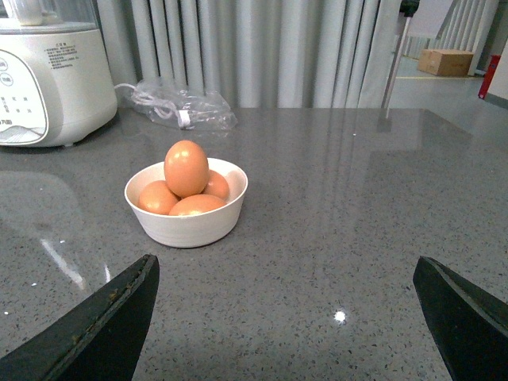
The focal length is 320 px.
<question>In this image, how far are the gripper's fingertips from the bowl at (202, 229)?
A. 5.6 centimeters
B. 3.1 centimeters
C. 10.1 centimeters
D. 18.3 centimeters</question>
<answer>D. 18.3 centimeters</answer>
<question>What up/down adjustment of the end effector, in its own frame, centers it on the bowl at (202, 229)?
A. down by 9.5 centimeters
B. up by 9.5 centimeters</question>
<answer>A. down by 9.5 centimeters</answer>
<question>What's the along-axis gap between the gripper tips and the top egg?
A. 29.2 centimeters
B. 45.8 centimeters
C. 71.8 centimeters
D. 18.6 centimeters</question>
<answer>D. 18.6 centimeters</answer>
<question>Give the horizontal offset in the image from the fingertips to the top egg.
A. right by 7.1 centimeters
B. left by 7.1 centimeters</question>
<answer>B. left by 7.1 centimeters</answer>
